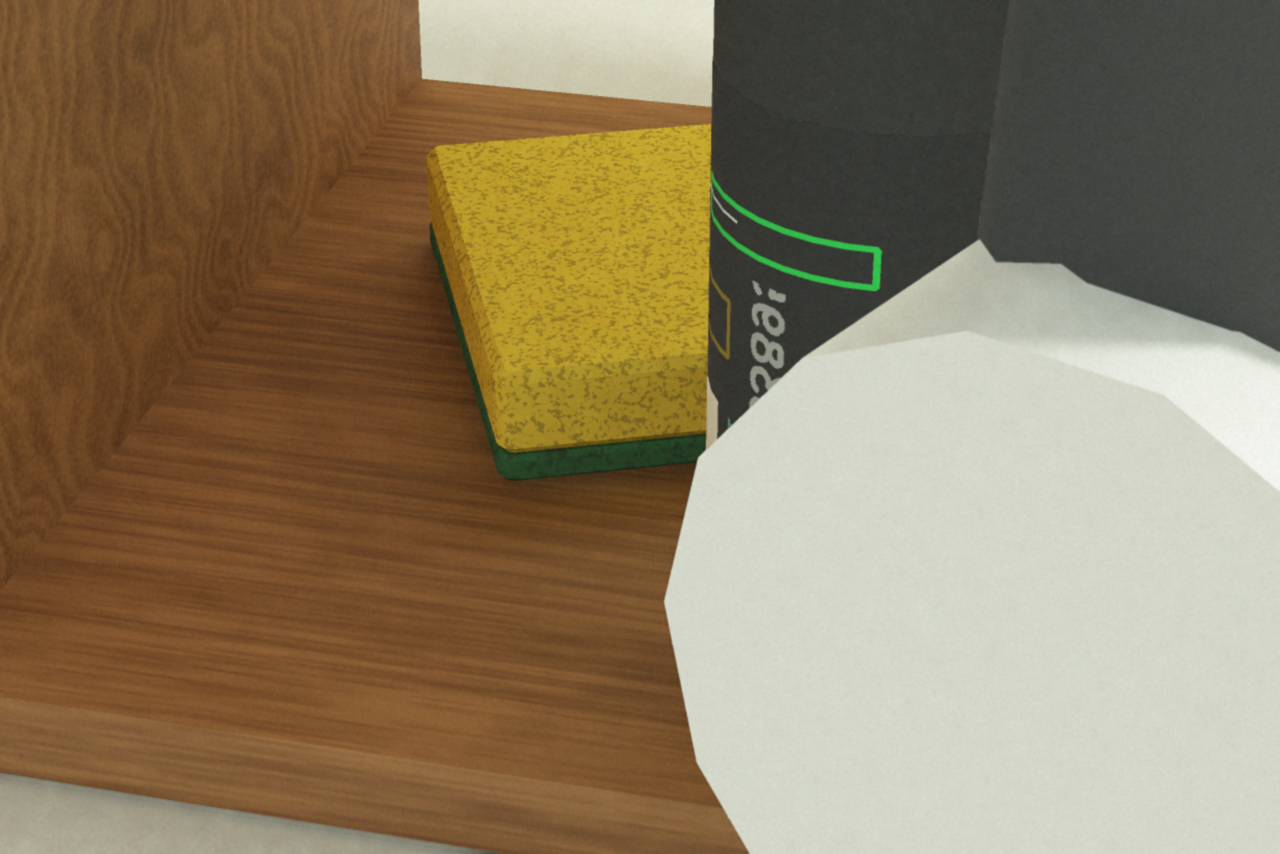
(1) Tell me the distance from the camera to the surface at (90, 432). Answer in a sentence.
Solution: Seen from the camera, the surface at (90, 432) lies at a depth of 511 mm.
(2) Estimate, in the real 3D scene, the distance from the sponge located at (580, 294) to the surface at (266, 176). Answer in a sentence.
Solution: The 3D distance between the sponge located at (580, 294) and the surface at (266, 176) comes to 98 mm.
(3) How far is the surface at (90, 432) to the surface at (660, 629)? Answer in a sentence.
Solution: From the surface at (90, 432) to the surface at (660, 629) it is 125 mm.
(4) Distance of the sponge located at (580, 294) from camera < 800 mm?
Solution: Yes
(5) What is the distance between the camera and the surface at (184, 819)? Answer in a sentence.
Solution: Seen from the camera, the surface at (184, 819) lies at a depth of 451 mm.
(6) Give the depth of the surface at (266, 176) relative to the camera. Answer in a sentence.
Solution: The surface at (266, 176) lies at roughly 588 mm from the camera.
